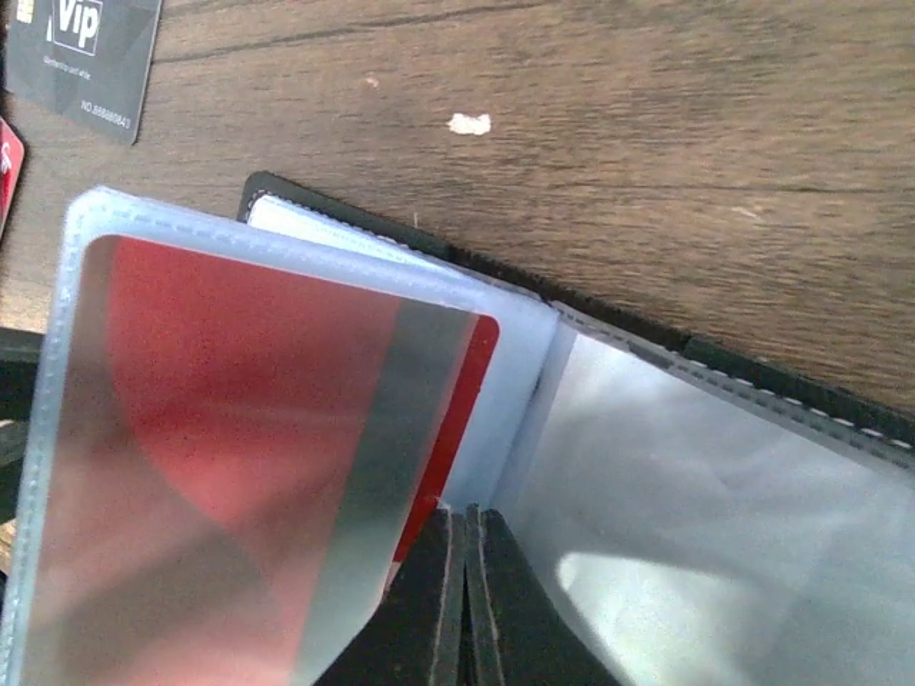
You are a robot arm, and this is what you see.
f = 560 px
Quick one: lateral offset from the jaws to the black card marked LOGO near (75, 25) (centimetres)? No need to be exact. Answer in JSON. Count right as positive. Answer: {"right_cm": -12}
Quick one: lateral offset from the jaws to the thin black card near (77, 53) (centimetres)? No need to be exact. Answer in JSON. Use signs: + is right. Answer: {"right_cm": -12}
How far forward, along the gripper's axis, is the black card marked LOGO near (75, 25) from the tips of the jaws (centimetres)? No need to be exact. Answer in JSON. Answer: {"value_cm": 12}
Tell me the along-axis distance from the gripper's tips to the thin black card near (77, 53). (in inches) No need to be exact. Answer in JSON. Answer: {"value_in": 4}
